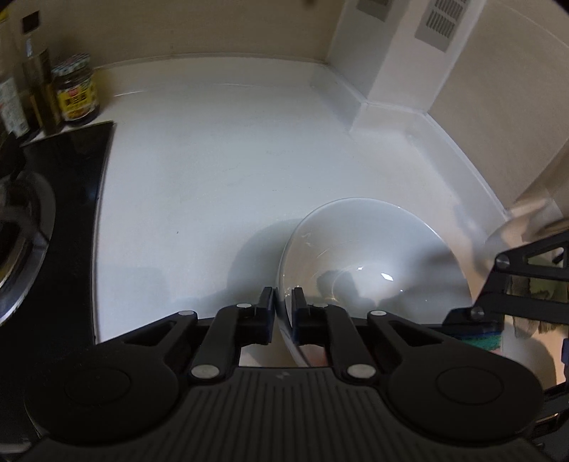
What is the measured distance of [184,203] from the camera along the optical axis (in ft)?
0.846

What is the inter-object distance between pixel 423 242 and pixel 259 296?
0.484 feet

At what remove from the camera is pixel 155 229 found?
0.235m

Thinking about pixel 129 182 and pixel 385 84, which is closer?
pixel 129 182

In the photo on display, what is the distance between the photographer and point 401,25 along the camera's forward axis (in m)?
0.258

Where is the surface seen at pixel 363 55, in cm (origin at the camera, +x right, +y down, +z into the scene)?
(12.6, -28.6, 34.5)

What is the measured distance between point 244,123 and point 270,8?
8.38 inches

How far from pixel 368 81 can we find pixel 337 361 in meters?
0.413

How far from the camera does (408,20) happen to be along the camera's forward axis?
250 mm

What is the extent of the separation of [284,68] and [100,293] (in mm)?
443

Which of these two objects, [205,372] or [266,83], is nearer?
[205,372]

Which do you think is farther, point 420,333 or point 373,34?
point 373,34

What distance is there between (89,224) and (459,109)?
21.55 inches

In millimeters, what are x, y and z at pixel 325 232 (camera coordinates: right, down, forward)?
(31, -2, 201)

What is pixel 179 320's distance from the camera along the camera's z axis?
0.087 metres

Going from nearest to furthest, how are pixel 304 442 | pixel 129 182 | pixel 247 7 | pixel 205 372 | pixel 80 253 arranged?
pixel 304 442 < pixel 205 372 < pixel 80 253 < pixel 129 182 < pixel 247 7

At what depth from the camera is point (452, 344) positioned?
6.4 cm

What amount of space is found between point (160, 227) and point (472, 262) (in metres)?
0.398

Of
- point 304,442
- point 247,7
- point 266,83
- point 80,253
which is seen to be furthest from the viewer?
point 266,83

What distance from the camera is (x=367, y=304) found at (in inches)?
8.75

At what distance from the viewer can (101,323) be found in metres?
0.176

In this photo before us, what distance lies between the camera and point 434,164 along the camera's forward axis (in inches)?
16.31

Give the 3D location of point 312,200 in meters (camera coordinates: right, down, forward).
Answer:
(0.031, -0.039, 0.299)
